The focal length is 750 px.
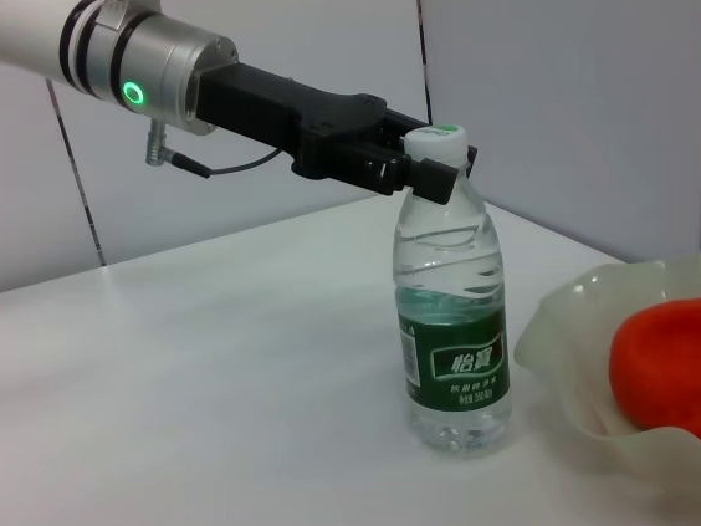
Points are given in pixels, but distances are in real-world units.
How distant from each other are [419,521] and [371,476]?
4.5cm

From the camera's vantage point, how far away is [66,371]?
0.59 m

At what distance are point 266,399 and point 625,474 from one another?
23.3 centimetres

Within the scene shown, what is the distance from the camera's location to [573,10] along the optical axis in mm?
616

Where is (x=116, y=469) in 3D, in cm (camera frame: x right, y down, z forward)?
(-14.4, 12.7, 46.3)

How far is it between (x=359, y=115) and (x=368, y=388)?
0.21m

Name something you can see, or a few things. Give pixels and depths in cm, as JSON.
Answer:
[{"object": "white cap", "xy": [433, 144], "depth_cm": 36.1}]

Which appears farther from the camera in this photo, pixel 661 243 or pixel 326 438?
pixel 661 243

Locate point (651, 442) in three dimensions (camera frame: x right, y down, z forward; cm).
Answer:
(13.4, 8.0, 34.1)

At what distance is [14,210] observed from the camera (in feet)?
2.54

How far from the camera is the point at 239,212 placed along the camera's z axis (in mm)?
857

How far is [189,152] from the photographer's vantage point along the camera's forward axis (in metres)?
0.81

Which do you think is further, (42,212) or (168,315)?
(42,212)

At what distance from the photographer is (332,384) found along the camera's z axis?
52.0 centimetres

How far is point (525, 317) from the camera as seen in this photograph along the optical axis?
0.57 meters

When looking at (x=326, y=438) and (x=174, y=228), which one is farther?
(x=174, y=228)

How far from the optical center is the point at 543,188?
72.2 cm

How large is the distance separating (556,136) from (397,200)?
0.24 m
